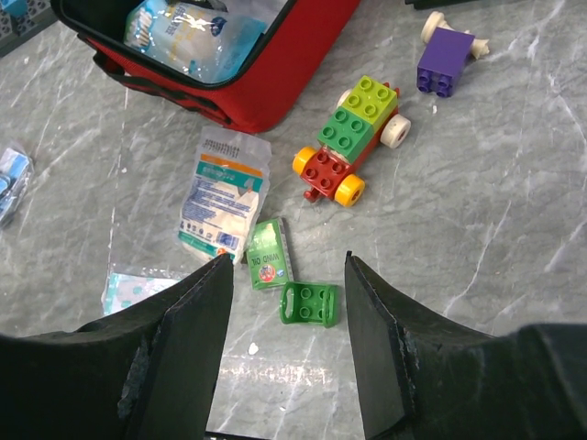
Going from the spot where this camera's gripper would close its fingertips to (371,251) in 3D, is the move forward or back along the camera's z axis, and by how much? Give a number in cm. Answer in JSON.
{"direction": "forward", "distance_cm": 15.6}

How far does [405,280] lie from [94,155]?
37.2 cm

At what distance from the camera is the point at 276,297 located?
32.3 cm

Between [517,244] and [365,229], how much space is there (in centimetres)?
11.7

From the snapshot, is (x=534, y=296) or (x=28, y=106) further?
(x=28, y=106)

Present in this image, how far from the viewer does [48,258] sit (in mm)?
412

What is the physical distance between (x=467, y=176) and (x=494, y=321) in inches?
4.54

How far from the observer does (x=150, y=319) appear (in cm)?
8.0

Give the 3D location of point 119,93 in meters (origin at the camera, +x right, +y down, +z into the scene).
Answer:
(-0.216, -0.148, 0.426)

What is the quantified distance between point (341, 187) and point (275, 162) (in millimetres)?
82

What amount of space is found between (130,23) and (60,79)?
140 mm

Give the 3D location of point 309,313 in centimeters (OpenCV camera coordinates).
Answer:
(0.8, 8.1, 30.5)

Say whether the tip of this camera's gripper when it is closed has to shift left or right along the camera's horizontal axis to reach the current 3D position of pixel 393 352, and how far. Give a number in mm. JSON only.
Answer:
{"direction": "right", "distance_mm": 23}

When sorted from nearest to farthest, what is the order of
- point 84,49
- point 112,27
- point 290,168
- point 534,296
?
point 534,296 → point 290,168 → point 112,27 → point 84,49

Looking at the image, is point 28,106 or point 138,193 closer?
point 138,193

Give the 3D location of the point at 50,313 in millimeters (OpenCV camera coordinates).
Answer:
(-277, 106, 395)

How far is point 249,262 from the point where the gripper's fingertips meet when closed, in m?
0.176

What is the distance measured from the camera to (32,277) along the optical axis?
413mm

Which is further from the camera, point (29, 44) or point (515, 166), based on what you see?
point (29, 44)

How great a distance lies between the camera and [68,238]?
408mm

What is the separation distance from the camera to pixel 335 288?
297 mm

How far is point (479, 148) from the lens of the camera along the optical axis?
0.969ft

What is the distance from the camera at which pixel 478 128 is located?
29.8cm

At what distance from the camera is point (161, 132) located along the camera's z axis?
1.298 feet

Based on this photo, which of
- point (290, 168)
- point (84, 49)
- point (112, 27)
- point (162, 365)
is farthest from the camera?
point (84, 49)

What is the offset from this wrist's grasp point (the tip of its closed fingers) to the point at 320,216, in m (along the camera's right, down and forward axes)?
(0.023, -0.020, 0.175)

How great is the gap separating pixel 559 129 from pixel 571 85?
3.8cm
